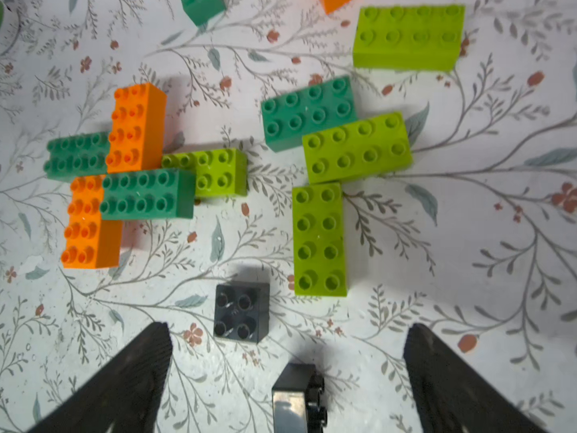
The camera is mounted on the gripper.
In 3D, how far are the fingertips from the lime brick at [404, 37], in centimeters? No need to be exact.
18

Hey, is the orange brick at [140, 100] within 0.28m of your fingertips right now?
Yes

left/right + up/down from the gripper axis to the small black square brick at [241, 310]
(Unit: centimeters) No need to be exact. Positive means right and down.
-3, 5

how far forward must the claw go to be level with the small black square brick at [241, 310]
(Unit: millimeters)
56

